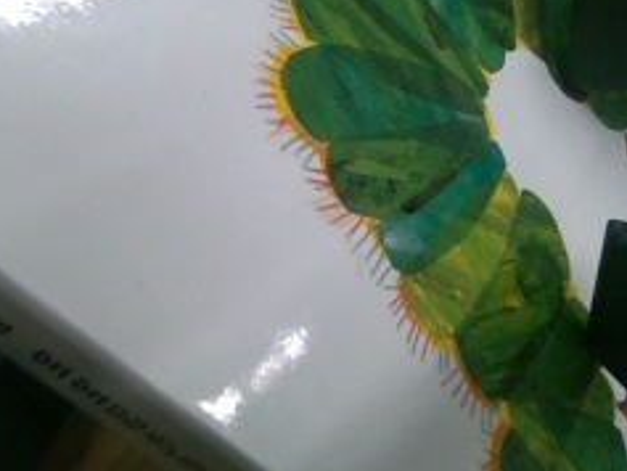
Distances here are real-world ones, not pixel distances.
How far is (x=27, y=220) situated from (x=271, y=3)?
41 mm

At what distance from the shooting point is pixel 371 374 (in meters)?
0.066

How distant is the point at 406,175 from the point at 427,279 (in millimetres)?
14

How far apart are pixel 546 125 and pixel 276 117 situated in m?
0.058

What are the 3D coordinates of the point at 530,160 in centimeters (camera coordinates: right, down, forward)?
(3.6, -1.3, 9.8)

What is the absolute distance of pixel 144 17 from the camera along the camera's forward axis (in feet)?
0.199

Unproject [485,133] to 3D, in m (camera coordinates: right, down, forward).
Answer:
(0.027, -0.016, 0.091)

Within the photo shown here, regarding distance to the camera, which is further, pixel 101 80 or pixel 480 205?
pixel 480 205

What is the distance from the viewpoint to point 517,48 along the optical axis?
4.07 inches

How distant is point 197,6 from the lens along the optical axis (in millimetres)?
65

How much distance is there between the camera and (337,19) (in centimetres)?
7.7

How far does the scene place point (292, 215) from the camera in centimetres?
6.6

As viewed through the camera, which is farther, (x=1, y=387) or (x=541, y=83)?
(x=541, y=83)

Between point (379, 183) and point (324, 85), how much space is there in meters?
0.014

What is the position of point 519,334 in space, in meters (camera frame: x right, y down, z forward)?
(0.030, 0.014, 0.085)

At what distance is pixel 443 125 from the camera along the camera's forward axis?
8.5 cm

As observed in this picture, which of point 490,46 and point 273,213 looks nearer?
point 273,213

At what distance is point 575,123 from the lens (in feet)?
0.362

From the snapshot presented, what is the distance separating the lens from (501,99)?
0.317ft

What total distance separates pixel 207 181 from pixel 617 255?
6.2 centimetres
